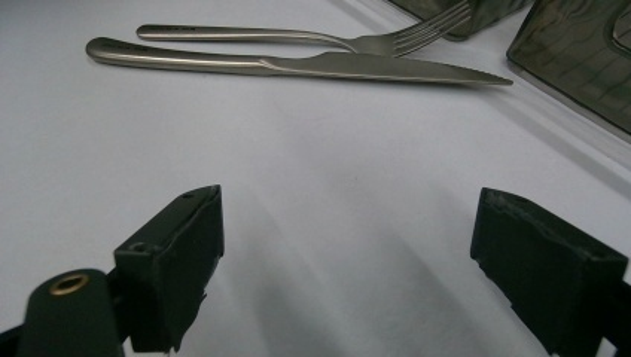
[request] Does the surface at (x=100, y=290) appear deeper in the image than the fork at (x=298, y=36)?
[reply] No.
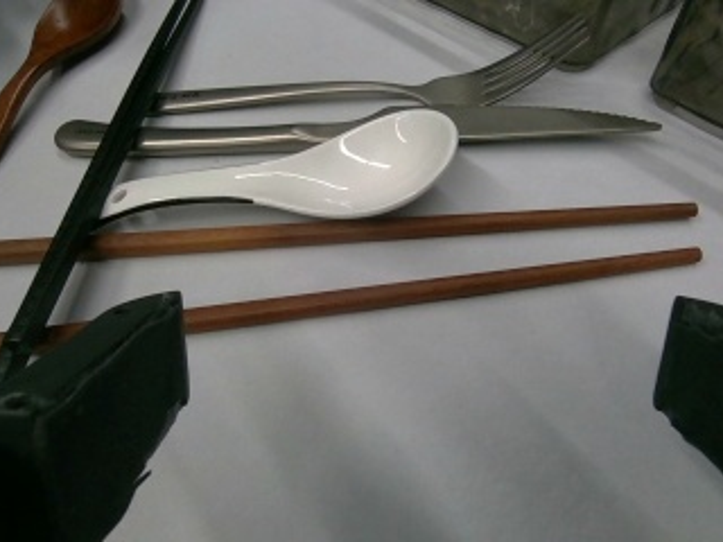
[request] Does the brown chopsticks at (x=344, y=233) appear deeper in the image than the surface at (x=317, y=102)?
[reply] No.
